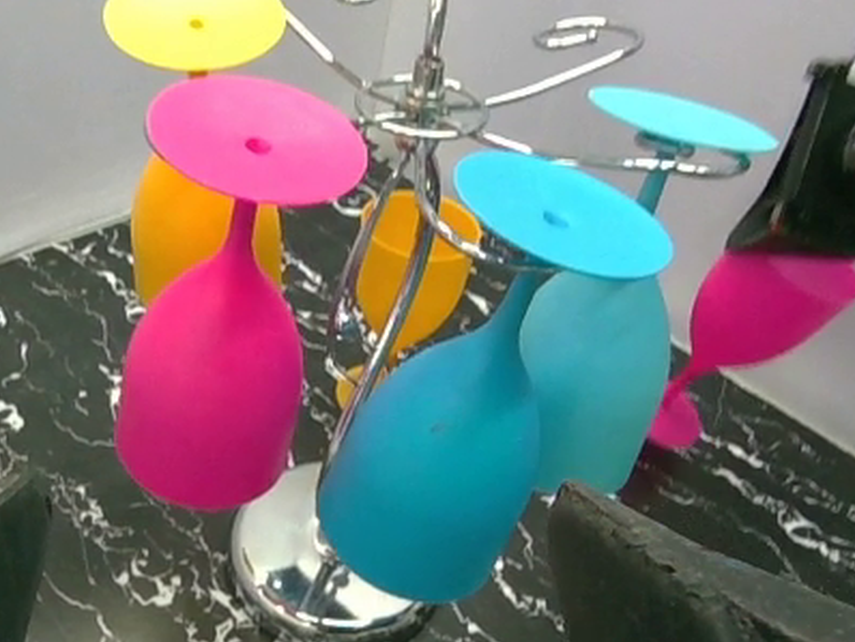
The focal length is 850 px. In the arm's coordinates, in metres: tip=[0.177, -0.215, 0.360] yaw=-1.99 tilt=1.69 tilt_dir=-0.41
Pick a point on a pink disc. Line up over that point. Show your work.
Pink disc: pixel (256, 138)
Going straight down, the gripper lands: below the picture
Offset right in the picture ≈ -0.015 m
Offset up in the picture ≈ 0.175 m
Picture right, in the arm's axes = (cos(yaw), sin(yaw)) = (cos(-1.99), sin(-1.99)) = (-0.407, -0.913)
Picture up, in the arm's axes = (-sin(yaw), cos(yaw)) = (0.913, -0.407)
Move = offset right · picture right + offset up · picture up = -0.015 · (-0.407, -0.913) + 0.175 · (0.913, -0.407) = (0.166, -0.058) m
New position = tip + move = (0.177, -0.215) + (0.166, -0.058) = (0.343, -0.273) m
Length of the move = √(0.166² + (-0.058)²) = 0.176 m
Already lined up (within 0.02 m)? 0.176 ≥ 0.02, so no
